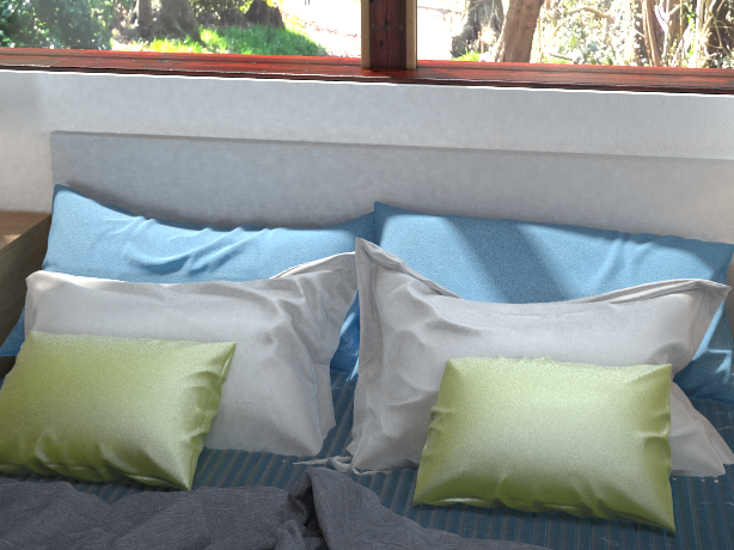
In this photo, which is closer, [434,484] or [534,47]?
[434,484]

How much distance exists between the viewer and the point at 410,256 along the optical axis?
253cm

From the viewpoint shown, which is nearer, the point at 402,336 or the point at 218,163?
the point at 402,336

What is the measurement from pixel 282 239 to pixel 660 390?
1.00 m

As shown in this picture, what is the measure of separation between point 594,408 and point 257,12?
4.64 ft

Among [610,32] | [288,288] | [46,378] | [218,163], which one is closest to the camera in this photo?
[46,378]

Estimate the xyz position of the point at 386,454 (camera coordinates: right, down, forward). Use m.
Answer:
(0.04, 0.34, 2.16)

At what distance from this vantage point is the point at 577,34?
2607mm

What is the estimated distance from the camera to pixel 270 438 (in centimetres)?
223

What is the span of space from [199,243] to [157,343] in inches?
16.9

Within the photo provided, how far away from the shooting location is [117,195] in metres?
2.86

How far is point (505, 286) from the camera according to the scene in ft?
8.09

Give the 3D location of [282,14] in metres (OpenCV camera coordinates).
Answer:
(-0.23, -0.69, 2.75)

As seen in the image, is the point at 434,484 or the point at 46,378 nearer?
the point at 434,484

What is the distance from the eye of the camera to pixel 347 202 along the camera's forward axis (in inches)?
108

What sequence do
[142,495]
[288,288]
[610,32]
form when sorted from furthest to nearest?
1. [610,32]
2. [288,288]
3. [142,495]

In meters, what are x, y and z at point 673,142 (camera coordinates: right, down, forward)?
(0.76, -0.32, 2.53)

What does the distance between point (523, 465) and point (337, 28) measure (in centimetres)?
130

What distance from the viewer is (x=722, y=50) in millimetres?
2548

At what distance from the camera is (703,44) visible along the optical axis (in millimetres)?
2552

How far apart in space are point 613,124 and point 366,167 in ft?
2.09

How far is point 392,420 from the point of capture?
2170mm

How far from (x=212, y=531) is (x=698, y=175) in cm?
142
